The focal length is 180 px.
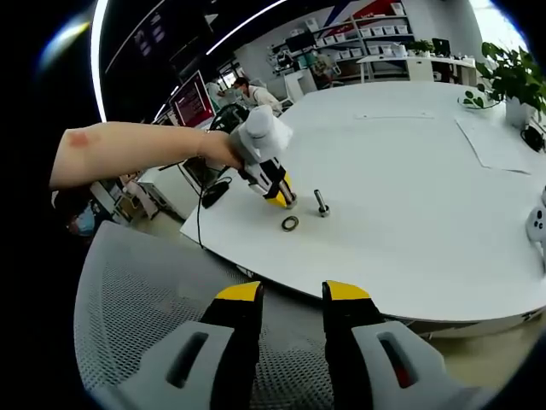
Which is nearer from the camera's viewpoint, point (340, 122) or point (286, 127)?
point (286, 127)

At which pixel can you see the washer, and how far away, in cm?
(290, 224), 35.7 cm

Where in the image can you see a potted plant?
[503, 81]

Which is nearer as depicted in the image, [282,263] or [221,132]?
[221,132]

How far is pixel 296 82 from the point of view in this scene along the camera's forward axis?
10.477 feet

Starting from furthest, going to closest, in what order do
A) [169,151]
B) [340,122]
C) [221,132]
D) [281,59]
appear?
[281,59], [340,122], [221,132], [169,151]

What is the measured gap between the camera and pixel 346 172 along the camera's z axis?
389 mm

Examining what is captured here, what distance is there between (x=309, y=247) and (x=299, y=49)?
4462 mm

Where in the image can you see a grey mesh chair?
(136,324)

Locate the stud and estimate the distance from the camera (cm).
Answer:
[322, 202], 31.2 cm

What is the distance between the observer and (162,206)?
3.234 m

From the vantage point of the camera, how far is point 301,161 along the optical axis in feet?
1.646

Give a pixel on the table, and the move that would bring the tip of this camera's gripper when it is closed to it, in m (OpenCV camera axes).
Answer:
(409, 214), offset (0.198, -0.038, 0.126)

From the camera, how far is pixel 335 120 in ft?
1.990

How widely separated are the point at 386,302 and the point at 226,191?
53.1cm

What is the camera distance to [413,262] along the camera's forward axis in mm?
202

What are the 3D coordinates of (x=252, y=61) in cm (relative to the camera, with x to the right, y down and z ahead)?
(-92.9, -401.8, 381.7)

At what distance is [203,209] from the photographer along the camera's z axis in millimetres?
558

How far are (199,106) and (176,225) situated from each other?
7.882ft

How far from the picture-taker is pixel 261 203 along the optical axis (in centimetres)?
44.3

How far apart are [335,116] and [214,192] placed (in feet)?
1.756

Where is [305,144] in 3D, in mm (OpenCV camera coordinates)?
(64, -193, 560)
